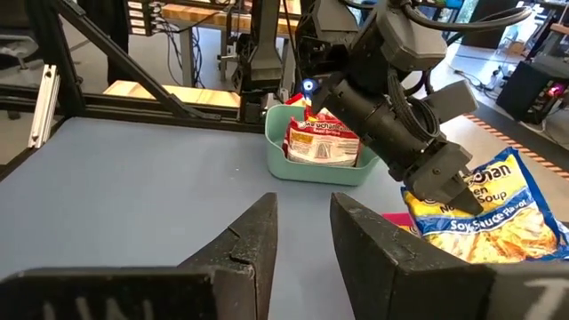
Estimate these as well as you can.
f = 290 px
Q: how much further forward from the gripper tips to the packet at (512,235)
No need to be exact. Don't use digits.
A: Sixteen centimetres
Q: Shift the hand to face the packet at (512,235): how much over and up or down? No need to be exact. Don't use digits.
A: Right by twenty-three centimetres, down by twelve centimetres
